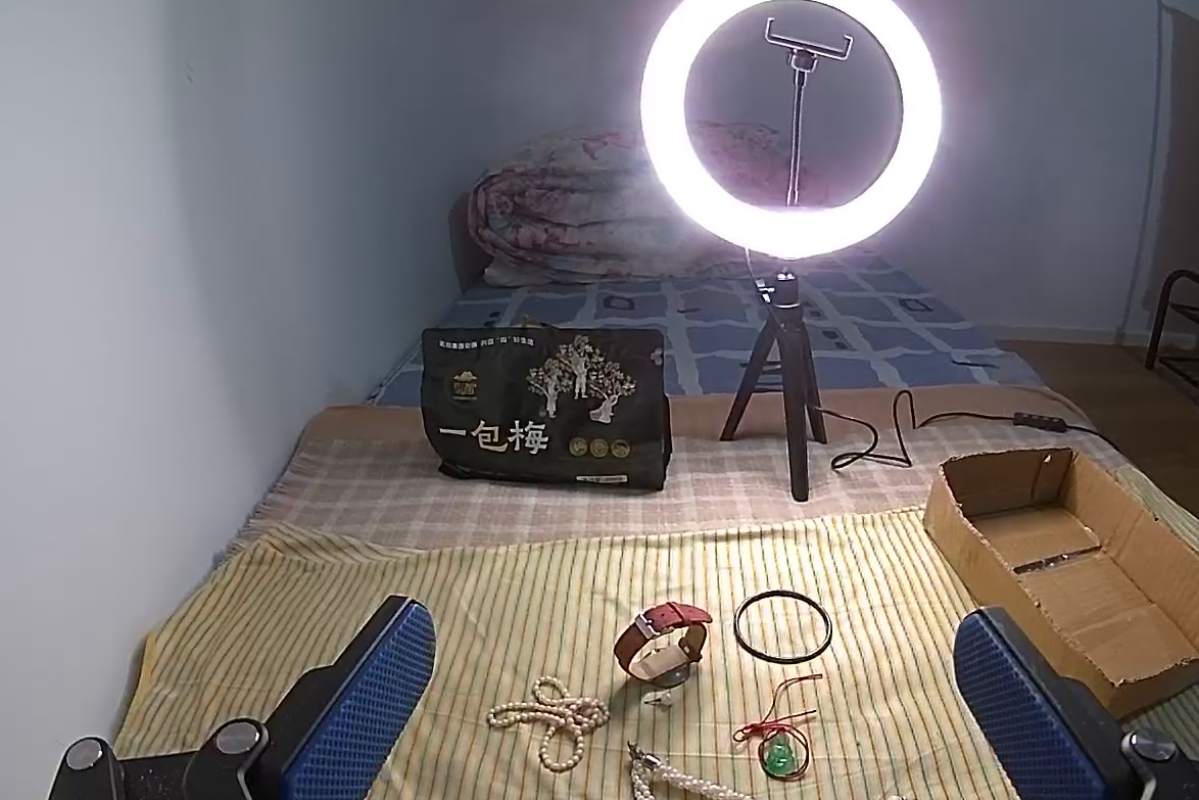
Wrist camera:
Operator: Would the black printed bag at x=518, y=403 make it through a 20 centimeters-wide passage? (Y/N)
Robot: Y
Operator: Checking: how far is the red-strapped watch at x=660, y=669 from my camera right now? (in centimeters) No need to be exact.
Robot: Approximately 38 centimeters.
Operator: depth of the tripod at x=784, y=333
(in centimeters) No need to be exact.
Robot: Close to 56 centimeters.
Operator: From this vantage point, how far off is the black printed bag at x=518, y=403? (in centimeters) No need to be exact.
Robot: Roughly 56 centimeters.
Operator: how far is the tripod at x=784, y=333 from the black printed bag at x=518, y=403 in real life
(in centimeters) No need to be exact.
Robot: My estimate is 25 centimeters.
